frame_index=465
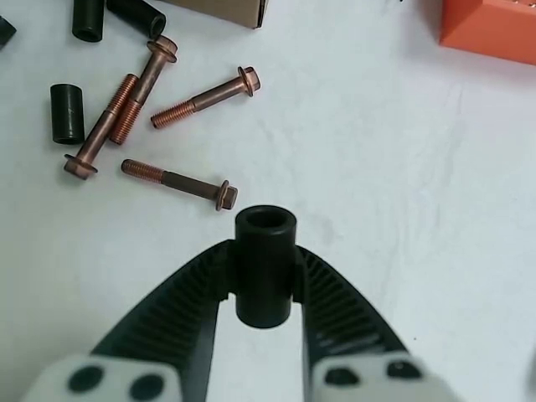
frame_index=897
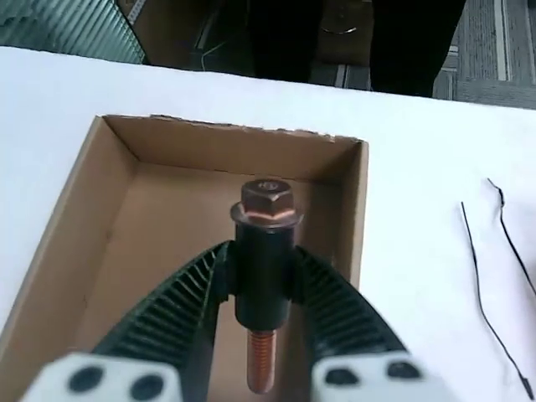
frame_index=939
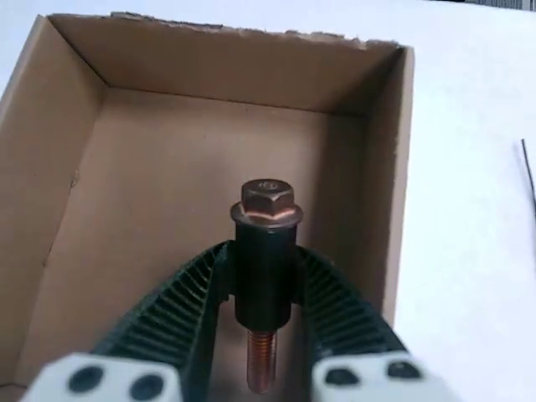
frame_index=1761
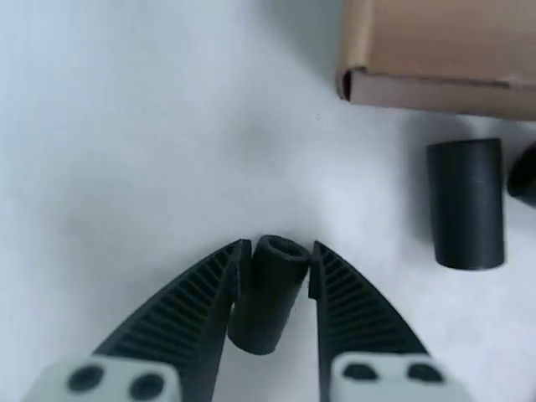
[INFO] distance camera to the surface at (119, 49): 130 millimetres
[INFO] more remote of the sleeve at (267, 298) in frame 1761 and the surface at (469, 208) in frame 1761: the sleeve at (267, 298) in frame 1761
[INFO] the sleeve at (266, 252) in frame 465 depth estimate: 126 millimetres
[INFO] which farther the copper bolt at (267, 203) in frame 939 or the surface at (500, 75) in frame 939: the surface at (500, 75) in frame 939
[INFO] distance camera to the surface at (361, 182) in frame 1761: 124 millimetres
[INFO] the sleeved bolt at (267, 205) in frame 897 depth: 120 millimetres
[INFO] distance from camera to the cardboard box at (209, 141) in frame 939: 192 millimetres
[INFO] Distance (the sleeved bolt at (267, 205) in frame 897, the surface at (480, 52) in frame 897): 1201 millimetres
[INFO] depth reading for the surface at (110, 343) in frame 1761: 89 millimetres
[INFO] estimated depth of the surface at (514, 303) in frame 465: 260 millimetres
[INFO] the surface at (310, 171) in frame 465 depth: 255 millimetres
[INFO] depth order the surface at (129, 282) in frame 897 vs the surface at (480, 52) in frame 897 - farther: the surface at (480, 52) in frame 897
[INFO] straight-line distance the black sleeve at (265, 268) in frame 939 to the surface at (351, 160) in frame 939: 85 millimetres
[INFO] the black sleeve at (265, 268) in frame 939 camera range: 120 millimetres
